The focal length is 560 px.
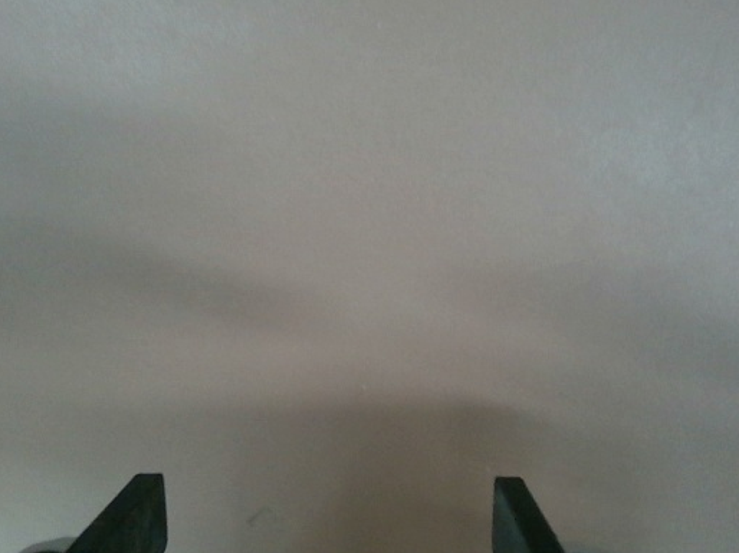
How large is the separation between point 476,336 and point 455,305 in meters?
0.024

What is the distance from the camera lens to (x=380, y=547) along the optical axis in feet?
1.220

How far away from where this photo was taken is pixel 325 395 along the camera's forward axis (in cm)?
34.6

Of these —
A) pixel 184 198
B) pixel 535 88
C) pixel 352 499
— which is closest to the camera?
pixel 535 88

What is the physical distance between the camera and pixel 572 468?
0.352m

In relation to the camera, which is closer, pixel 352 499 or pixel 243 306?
pixel 243 306

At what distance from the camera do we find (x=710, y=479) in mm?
351

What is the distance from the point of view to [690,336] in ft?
1.080

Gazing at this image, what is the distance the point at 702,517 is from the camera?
35.7 centimetres

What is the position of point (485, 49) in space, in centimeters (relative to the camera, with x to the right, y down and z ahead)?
(6.1, -11.9, 29.7)

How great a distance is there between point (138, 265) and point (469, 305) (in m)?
0.198

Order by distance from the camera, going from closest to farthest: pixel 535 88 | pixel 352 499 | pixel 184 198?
pixel 535 88, pixel 184 198, pixel 352 499

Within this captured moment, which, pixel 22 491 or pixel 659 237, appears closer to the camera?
pixel 659 237

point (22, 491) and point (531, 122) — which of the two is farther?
point (22, 491)

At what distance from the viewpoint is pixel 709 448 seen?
34.6 cm

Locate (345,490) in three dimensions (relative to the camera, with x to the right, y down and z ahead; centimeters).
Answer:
(-1.6, 14.1, 36.2)

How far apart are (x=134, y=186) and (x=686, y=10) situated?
0.310 m

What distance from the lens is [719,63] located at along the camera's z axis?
29.4 centimetres

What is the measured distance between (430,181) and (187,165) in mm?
137

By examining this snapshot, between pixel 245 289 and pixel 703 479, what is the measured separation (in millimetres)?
313

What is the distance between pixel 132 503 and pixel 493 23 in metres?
0.275

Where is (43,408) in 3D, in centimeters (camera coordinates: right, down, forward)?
(-21.3, 8.6, 35.6)

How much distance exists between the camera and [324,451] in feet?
1.167
